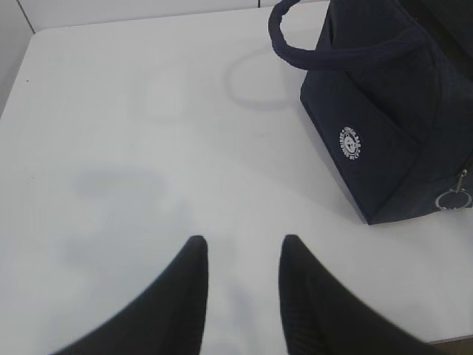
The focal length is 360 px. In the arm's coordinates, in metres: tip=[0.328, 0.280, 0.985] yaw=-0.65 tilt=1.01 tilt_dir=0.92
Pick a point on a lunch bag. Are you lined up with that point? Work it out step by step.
Lunch bag: pixel (392, 132)
Where the gripper would land, going straight down: below the picture
Offset right in the picture ≈ 0.138 m
Offset up in the picture ≈ 0.177 m
Picture right, in the arm's axes = (cos(yaw), sin(yaw)) = (cos(-0.65), sin(-0.65)) = (0.796, -0.605)
Picture up, in the arm's axes = (-sin(yaw), cos(yaw)) = (0.605, 0.796)
Move = offset right × picture right + offset up × picture up = 0.138 × (0.796, -0.605) + 0.177 × (0.605, 0.796) = (0.217, 0.057) m
Goal = tip + move = (0.328, 0.280) + (0.217, 0.057) = (0.545, 0.337) m
Length of the move = √(0.217² + 0.057²) = 0.224 m
Lined up (within 0.02 m)? 0.224 ≥ 0.02, so no
